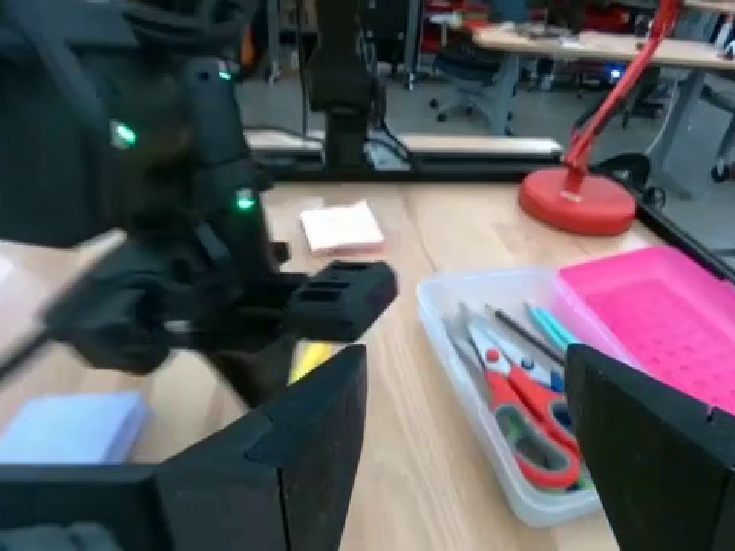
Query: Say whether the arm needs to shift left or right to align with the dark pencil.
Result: right
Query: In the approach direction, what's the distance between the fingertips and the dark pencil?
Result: ~298 mm
